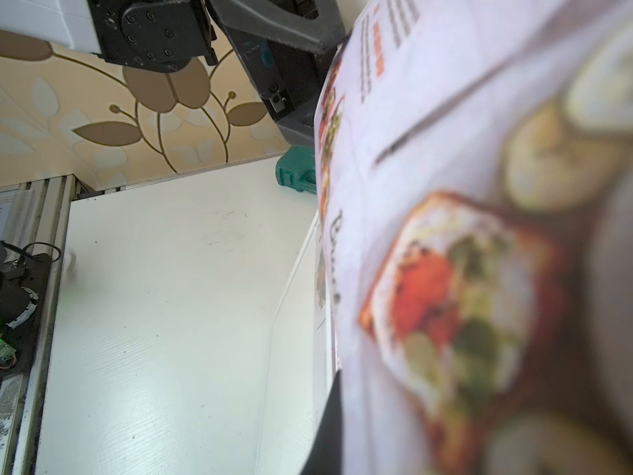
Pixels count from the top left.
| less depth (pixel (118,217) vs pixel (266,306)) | Pixel (266,306). |
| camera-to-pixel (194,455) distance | 0.374m. |
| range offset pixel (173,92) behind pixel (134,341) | 0.163m. |
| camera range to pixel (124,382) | 0.429m. |
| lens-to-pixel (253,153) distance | 0.797m. |
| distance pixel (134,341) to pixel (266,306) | 0.203m. |
